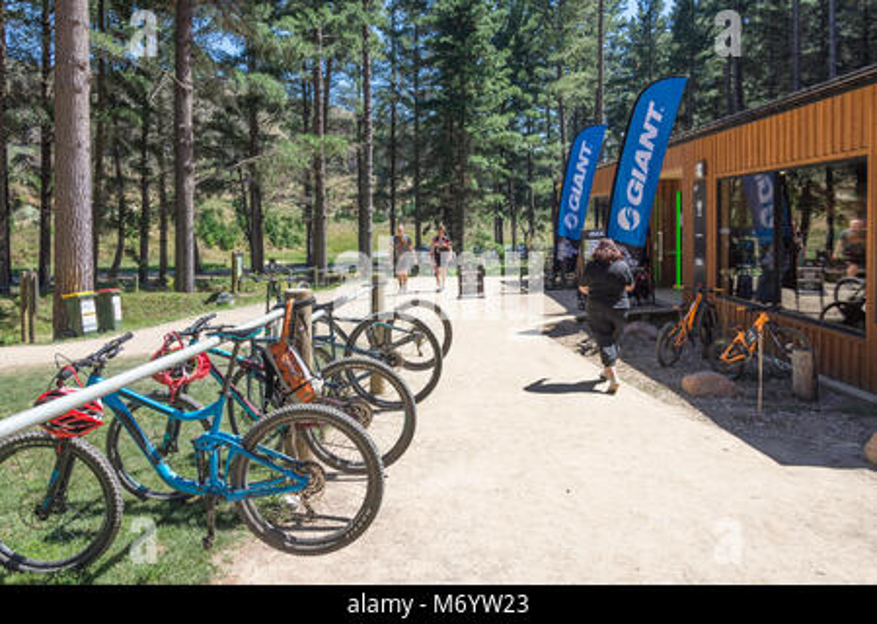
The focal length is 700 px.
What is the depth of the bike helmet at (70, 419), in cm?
339.1
